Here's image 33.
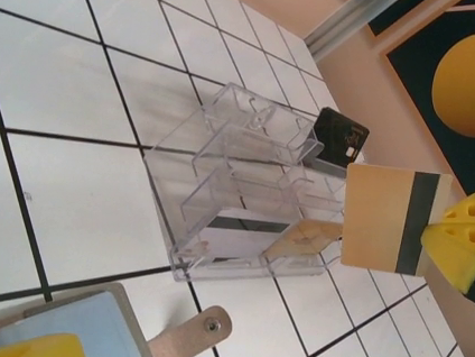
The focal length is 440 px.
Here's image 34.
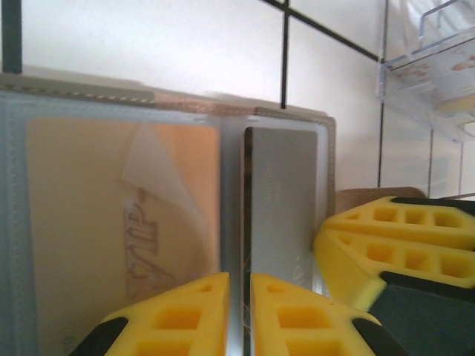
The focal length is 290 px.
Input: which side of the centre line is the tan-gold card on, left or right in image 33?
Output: right
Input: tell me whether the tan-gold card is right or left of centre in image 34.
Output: left
